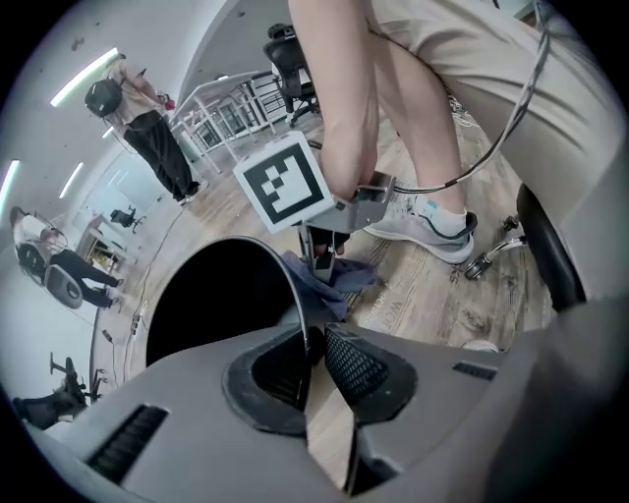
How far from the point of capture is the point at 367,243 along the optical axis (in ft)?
1.256

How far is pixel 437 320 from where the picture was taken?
237mm

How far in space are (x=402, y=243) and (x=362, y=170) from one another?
275 millimetres

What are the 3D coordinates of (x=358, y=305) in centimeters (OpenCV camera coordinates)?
(9.5, 11.9, 31.0)

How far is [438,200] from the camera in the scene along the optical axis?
230 millimetres

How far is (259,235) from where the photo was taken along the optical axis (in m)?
0.536

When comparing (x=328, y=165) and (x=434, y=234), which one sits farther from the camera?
(x=434, y=234)

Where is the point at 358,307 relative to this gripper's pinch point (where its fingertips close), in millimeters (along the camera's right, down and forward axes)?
(86, 71, 197)

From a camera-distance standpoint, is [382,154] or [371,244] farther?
[382,154]

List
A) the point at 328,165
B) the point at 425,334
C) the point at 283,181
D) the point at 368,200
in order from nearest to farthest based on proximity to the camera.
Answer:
the point at 283,181, the point at 328,165, the point at 368,200, the point at 425,334

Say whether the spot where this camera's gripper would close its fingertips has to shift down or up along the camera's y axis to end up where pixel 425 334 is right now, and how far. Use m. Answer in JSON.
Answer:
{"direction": "down", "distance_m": 0.114}

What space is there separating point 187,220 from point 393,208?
134.0cm

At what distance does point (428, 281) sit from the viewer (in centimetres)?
28.3

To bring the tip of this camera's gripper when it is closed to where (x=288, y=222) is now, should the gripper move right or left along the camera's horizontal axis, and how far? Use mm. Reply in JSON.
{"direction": "left", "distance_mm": 32}

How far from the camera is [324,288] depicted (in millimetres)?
207

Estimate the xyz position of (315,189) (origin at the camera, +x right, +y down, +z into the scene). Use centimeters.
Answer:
(0.1, -5.3, 12.0)

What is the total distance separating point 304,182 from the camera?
11.7 cm

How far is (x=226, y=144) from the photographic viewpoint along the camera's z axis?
42.56 inches

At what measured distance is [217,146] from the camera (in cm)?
293.6

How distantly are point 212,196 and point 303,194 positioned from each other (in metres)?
1.213

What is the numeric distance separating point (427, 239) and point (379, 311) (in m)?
0.191

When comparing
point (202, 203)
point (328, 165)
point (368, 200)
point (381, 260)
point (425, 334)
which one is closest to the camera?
point (328, 165)

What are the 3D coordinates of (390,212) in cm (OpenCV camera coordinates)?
(18.8, -9.7, 34.1)

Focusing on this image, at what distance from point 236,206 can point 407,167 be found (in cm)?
84.6

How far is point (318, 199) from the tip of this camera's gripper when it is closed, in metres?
0.099

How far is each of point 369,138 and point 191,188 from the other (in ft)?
5.412

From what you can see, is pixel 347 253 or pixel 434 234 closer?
pixel 434 234
